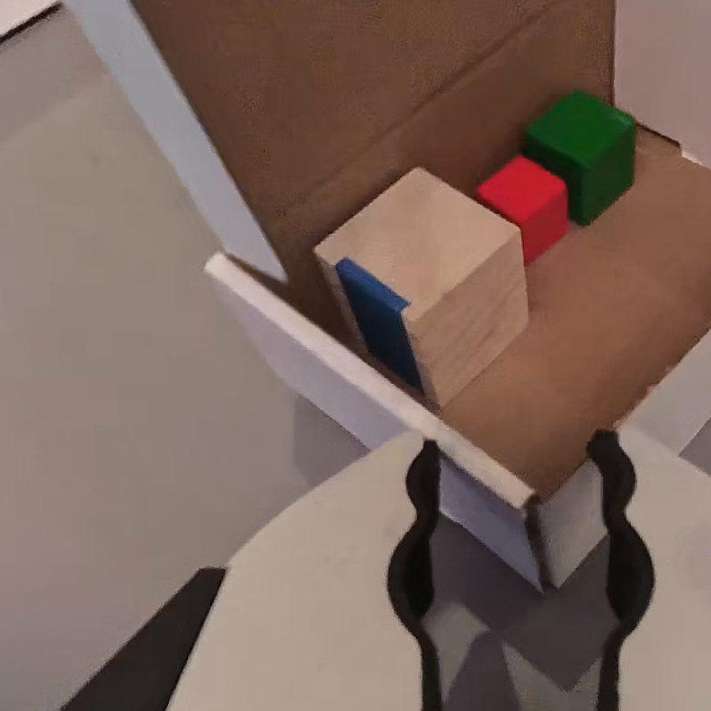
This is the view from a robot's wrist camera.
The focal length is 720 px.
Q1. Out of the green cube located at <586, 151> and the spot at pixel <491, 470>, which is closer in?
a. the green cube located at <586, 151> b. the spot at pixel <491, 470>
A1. b

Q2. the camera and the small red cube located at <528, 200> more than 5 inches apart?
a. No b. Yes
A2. b

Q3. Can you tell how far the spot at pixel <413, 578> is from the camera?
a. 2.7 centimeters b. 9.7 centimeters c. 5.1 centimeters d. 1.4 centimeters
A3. b

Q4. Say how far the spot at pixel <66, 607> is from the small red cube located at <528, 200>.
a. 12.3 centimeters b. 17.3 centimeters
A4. b

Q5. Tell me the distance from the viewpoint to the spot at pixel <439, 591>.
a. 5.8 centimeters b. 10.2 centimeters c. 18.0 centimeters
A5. c

